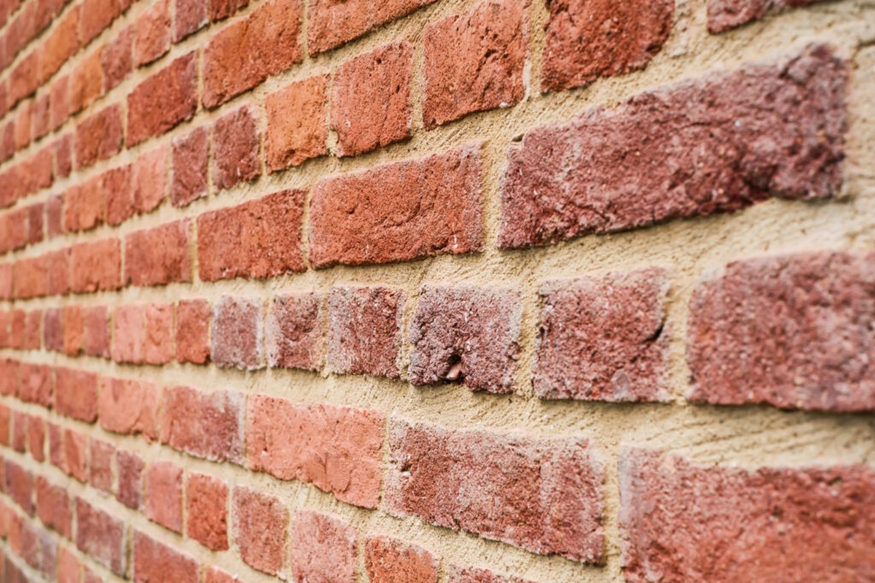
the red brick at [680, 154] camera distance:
508 mm
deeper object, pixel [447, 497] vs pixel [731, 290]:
Pixel [447, 497]
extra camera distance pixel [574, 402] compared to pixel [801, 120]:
89 mm
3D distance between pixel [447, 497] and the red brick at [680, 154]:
244 mm
